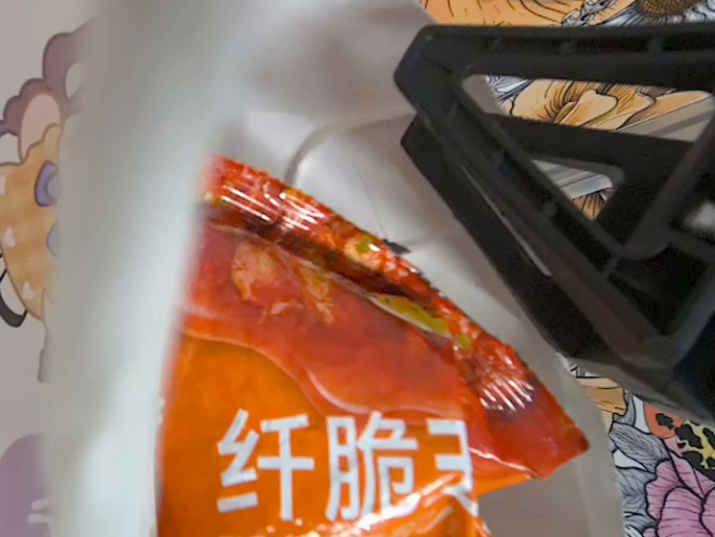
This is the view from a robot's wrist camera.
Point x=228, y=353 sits 4.6 inches from the camera.
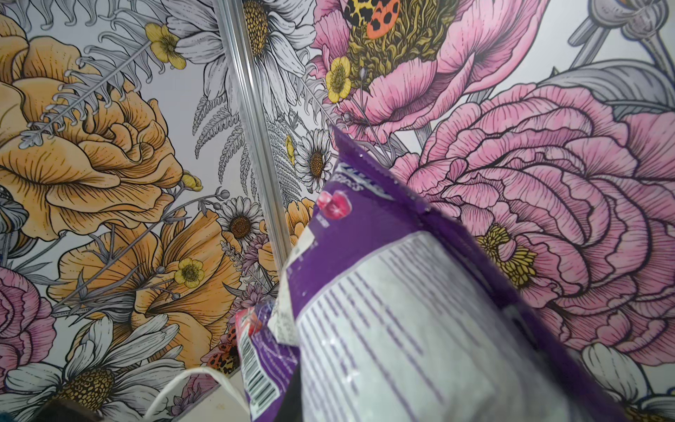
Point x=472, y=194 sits 12.1 inches from the camera.
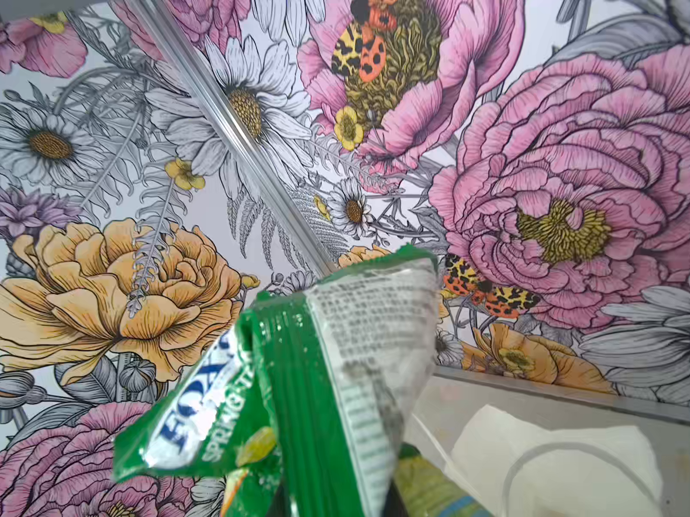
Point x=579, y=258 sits 15.7 inches from the camera.
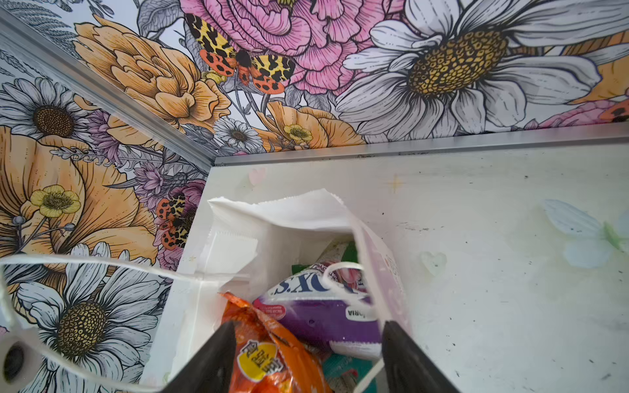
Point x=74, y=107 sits 17.5 inches from the camera.
